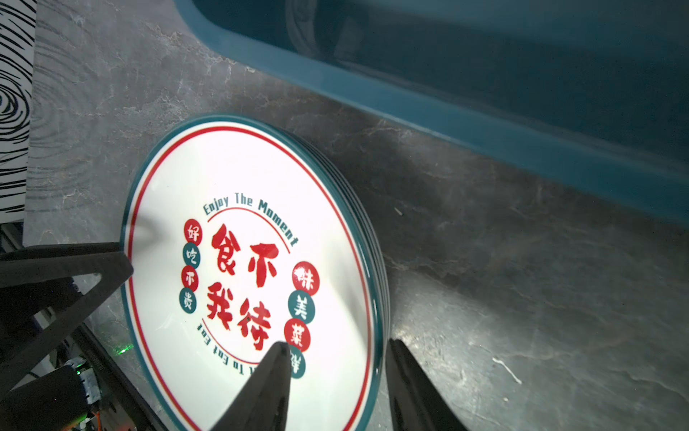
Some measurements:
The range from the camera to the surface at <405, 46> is 5.0 inches.
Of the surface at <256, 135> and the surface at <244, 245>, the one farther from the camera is the surface at <244, 245>.
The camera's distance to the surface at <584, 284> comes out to 4.4 inches.
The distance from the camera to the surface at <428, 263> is 5.3 inches.
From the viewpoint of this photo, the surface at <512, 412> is 5.0 inches away.
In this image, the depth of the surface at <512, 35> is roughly 4.4 inches.
